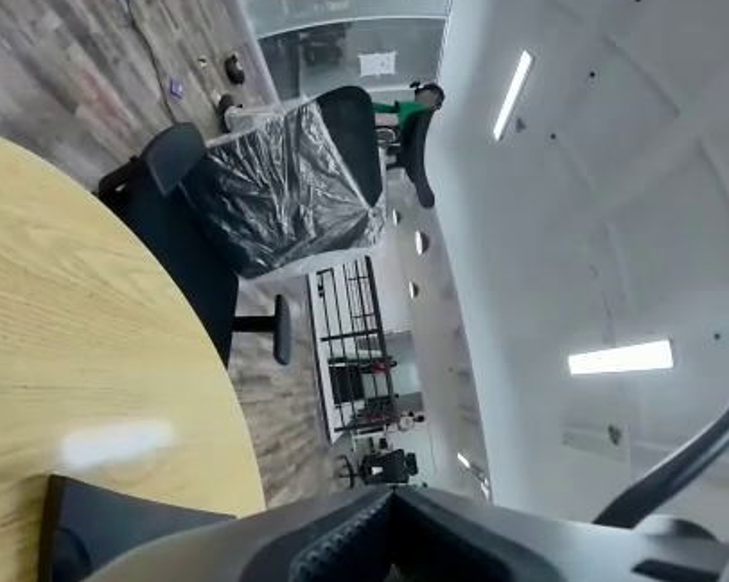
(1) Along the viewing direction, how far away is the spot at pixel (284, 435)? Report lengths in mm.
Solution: 1993 mm.
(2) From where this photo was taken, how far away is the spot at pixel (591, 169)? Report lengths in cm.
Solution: 265.4 cm.
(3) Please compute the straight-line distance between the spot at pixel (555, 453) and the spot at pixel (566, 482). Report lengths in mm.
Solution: 498 mm.
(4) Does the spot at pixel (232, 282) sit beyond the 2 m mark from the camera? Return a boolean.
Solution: False
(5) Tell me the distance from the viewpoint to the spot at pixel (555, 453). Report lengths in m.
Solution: 2.881 m.
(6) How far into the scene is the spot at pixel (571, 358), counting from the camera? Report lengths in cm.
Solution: 220.6 cm.
